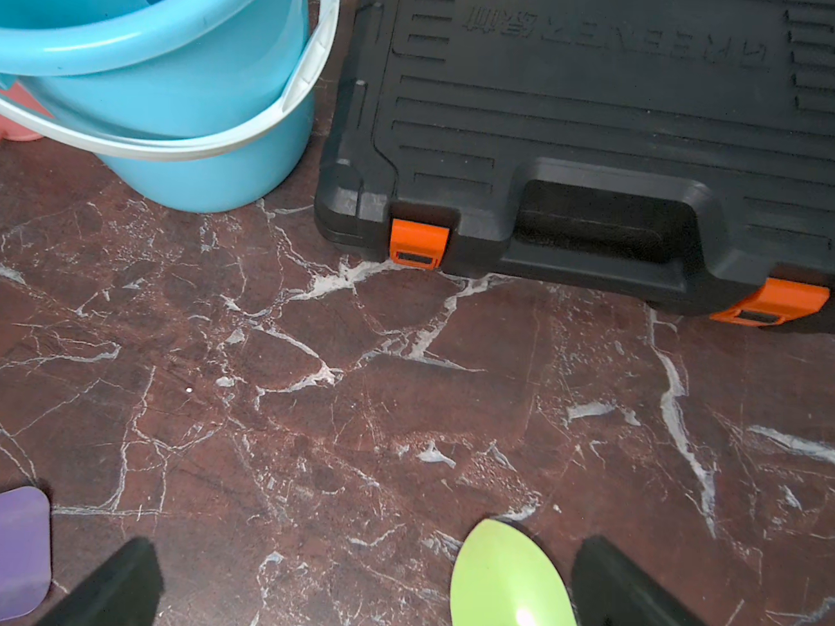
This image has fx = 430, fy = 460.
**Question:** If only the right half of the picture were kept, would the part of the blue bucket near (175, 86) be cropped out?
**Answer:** yes

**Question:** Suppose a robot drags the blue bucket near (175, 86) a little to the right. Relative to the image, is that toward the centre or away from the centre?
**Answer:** toward the centre

